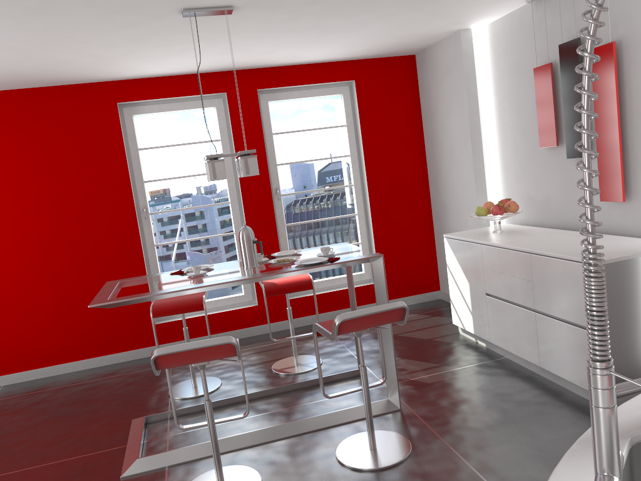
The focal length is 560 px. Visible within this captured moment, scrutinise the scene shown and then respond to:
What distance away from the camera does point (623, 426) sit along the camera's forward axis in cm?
129

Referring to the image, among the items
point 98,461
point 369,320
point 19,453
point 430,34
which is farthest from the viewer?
point 430,34

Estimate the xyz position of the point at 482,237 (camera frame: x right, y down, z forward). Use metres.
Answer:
(1.25, -0.03, 4.30)

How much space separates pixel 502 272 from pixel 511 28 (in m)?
2.03

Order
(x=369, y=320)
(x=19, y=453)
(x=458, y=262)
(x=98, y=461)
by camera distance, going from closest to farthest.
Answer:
(x=369, y=320) < (x=98, y=461) < (x=19, y=453) < (x=458, y=262)

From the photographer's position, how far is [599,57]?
0.82 metres

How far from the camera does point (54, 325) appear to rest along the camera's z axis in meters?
5.12

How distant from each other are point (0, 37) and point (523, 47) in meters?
3.69

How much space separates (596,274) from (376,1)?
127 inches

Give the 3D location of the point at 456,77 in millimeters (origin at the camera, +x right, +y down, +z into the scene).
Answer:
(1232, -1469, 5021)

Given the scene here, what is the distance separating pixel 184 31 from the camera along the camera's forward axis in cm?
377

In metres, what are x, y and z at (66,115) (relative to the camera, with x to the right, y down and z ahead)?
(-2.29, -1.12, 4.99)

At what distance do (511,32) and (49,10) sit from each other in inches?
133

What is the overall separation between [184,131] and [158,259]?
4.15ft

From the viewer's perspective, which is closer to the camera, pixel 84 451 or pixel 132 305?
pixel 84 451

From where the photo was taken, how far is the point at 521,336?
3808mm

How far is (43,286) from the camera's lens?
5.07m

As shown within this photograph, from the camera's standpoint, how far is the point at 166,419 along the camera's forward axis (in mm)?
3827

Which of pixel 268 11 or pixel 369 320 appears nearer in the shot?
pixel 369 320

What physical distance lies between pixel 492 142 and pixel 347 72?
5.31 ft

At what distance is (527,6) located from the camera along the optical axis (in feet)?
13.9

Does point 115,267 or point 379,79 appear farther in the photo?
point 379,79

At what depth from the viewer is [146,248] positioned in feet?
17.6
